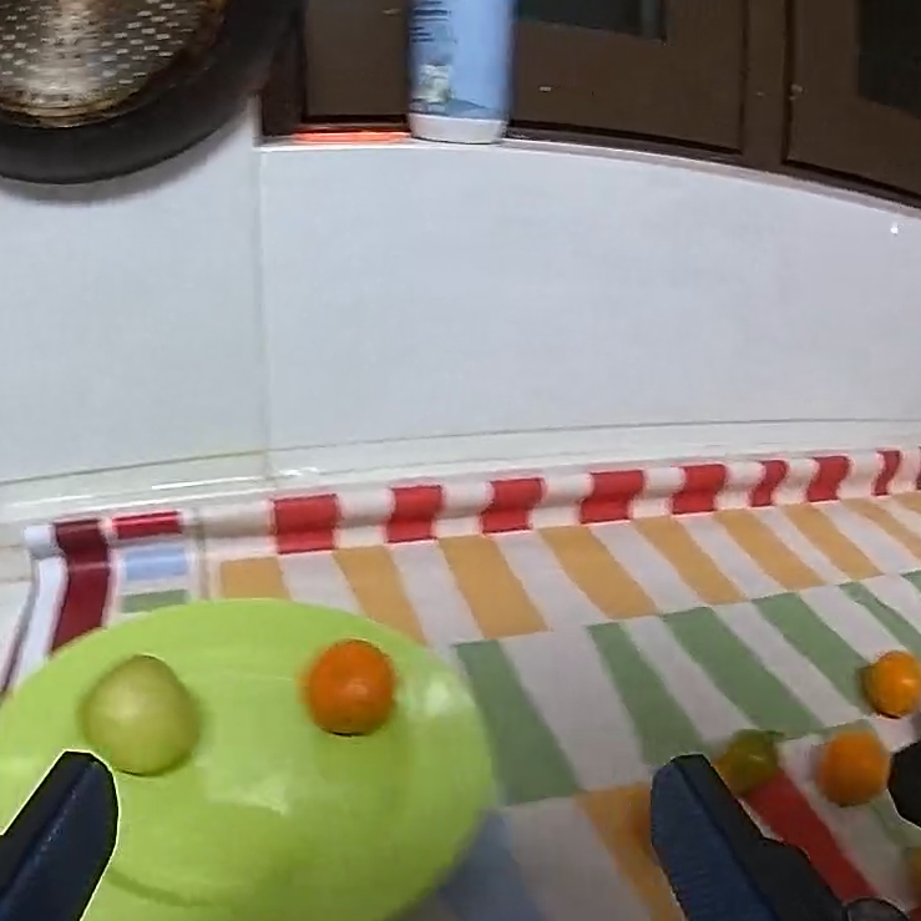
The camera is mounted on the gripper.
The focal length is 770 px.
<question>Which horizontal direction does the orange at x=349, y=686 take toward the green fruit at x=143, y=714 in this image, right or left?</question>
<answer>left</answer>
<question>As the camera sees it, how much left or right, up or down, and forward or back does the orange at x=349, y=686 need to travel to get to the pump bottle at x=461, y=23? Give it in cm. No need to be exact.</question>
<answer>right by 6 / up by 36 / forward by 4</answer>
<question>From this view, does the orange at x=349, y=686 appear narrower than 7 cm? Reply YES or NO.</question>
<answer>YES</answer>
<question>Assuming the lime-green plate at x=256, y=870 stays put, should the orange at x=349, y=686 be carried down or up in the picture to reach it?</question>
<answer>down</answer>
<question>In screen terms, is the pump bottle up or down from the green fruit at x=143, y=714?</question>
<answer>up</answer>
